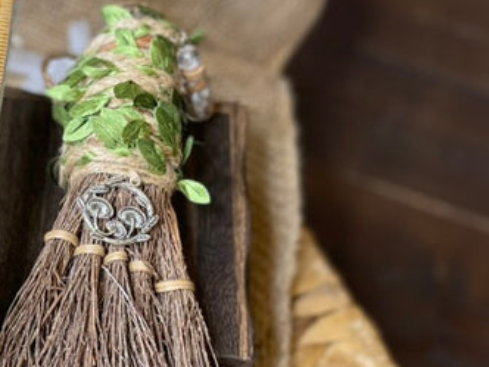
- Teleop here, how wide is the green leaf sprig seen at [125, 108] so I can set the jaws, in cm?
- About 3.9 centimetres
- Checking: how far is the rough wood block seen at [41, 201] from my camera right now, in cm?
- About 47.7 centimetres
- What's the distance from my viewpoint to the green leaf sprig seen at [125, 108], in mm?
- About 444 millimetres
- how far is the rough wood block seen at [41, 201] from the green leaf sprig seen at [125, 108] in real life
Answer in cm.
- About 4.9 centimetres
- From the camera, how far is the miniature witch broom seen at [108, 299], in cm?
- About 43.0 centimetres
